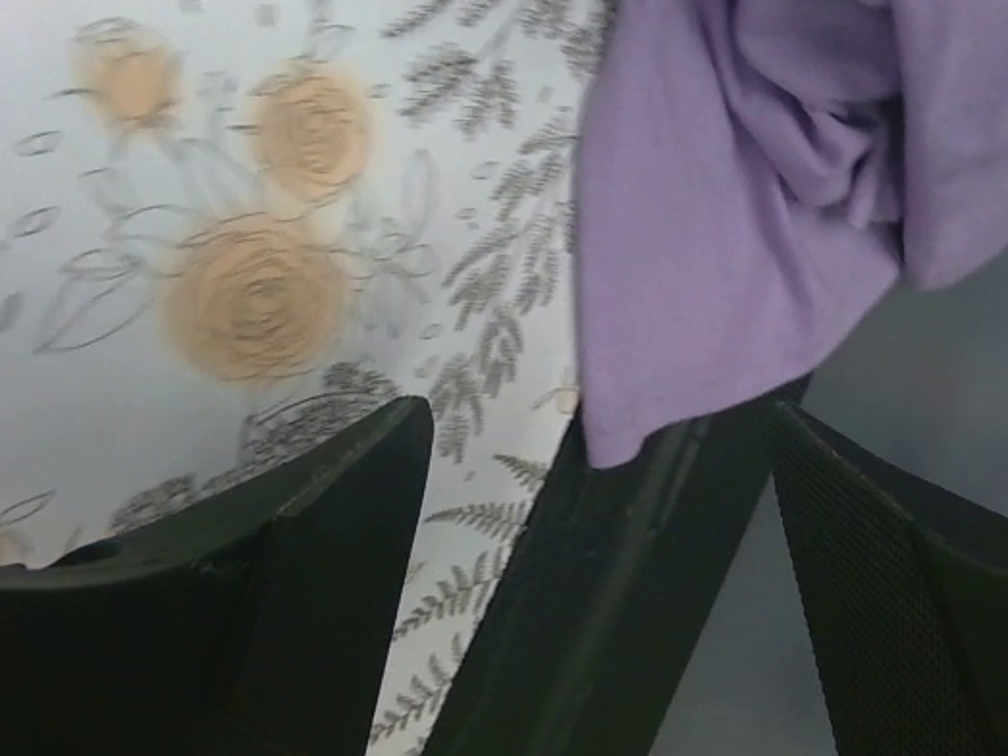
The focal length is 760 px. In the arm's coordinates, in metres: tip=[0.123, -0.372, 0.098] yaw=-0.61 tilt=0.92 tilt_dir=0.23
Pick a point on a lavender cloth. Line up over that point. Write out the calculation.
Lavender cloth: at (868, 45)
Spot straight below the gripper: (408, 336)
Gap right in the picture ≈ 0.125 m
Gap up in the picture ≈ 0.081 m
Picture right, in the arm's axes = (cos(yaw), sin(yaw)) = (cos(-0.61), sin(-0.61)) = (0.820, -0.573)
Picture up, in the arm's axes = (-sin(yaw), cos(yaw)) = (0.573, 0.820)
Move = gap right × picture right + gap up × picture up = 0.125 × (0.820, -0.573) + 0.081 × (0.573, 0.820) = (0.149, -0.005) m
Goal = tip + move = (0.123, -0.372) + (0.149, -0.005) = (0.272, -0.377) m
Length of the move = √(0.149² + (-0.005)²) = 0.149 m
Lined up before the move (within 0.02 m)? 0.149 ≥ 0.02, so no
